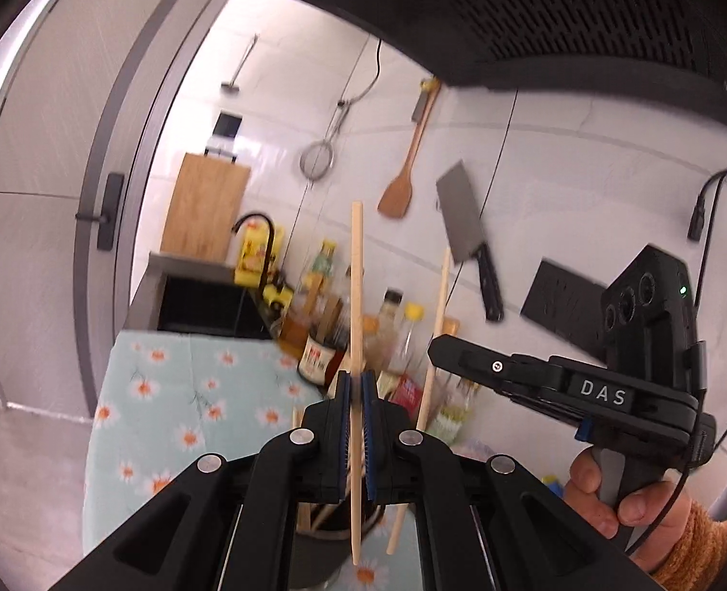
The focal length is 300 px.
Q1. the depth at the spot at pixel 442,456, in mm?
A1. 69 mm

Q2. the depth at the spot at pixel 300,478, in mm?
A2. 67 mm

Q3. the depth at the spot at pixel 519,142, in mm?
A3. 407 mm

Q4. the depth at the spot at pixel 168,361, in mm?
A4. 475 mm

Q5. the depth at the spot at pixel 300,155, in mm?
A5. 1021 mm

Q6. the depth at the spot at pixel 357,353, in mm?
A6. 124 mm

